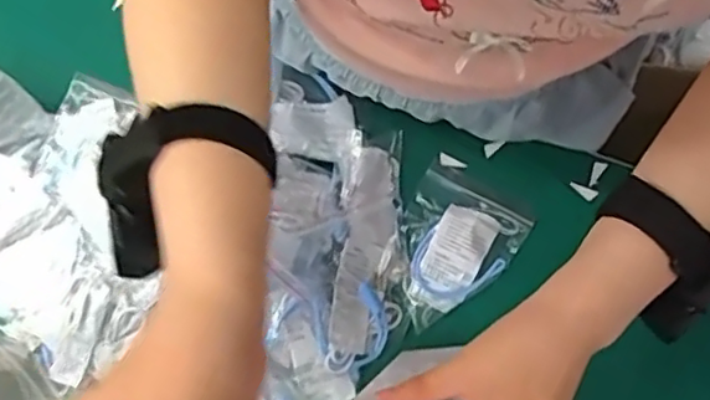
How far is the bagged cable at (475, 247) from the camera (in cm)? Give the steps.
Endpoints: (493, 189), (416, 332)
Real span ≈ 12.1 cm
Apparent span = sqrt((493 - 416)^2 + (332 - 189)^2) = 162 px
Focal length ≈ 740 px
Depth = focal length * real span / apparent span = 740 * 12.1 / 162 = 55.3 cm
